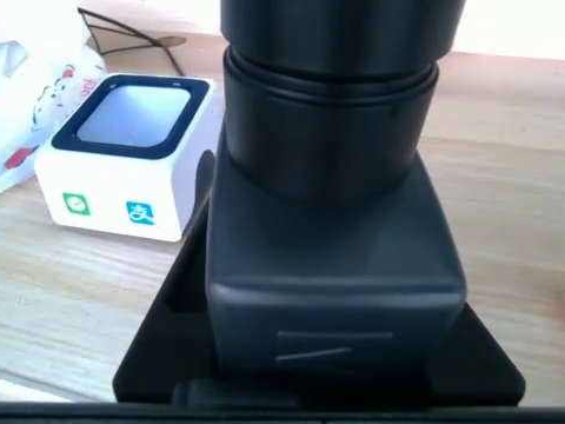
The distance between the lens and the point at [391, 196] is 67 millimetres.
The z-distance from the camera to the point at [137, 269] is 238 millimetres.
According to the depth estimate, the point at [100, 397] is 182 millimetres from the camera.
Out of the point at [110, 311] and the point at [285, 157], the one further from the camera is the point at [110, 311].
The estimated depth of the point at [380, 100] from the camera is 56 millimetres.
